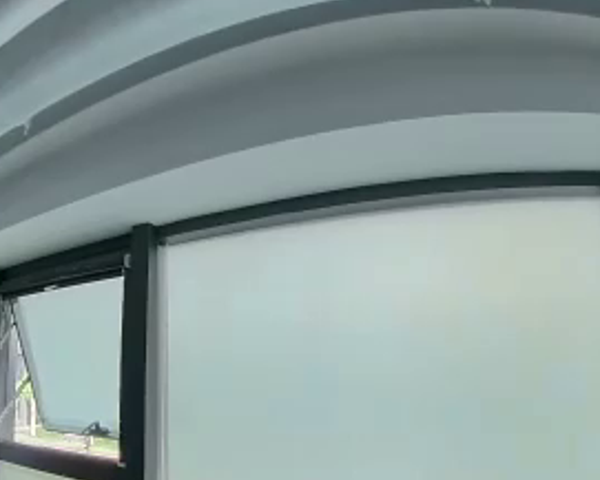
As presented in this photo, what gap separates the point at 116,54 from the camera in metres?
0.699

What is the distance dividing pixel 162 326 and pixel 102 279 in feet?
1.150

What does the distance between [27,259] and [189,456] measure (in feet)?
3.630

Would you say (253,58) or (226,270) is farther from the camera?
(226,270)

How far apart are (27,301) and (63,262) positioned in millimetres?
368

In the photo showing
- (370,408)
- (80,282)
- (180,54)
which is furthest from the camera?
(80,282)

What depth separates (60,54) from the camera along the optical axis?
25.80 inches

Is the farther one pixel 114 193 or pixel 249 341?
pixel 249 341

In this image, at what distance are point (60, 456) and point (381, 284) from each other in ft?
4.034

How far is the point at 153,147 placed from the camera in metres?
0.886

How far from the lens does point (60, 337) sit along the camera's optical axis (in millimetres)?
1126

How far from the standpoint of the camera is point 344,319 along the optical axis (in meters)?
0.996

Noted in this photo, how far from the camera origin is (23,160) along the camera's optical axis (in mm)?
943

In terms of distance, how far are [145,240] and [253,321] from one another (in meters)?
0.468

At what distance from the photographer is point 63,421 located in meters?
1.056

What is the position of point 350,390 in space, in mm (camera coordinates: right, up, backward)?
(162, -409, -919)

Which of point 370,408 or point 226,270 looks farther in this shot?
point 226,270

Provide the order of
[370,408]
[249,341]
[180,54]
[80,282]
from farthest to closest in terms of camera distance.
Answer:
1. [80,282]
2. [249,341]
3. [370,408]
4. [180,54]

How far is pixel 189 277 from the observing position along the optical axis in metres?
1.088

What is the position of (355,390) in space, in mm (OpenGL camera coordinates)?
(174, -408, -918)

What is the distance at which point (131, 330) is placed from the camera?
949 mm

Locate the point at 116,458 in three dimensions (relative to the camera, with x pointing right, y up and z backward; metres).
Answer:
(-0.555, -0.707, -0.810)

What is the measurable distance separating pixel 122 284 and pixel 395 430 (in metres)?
1.032
